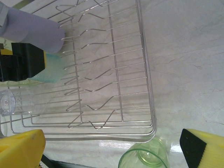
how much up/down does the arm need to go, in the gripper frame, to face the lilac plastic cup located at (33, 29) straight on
4.9 cm up.

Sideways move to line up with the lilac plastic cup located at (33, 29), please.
16.8 cm to the left.

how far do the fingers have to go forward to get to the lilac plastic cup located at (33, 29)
About 24.6 cm.

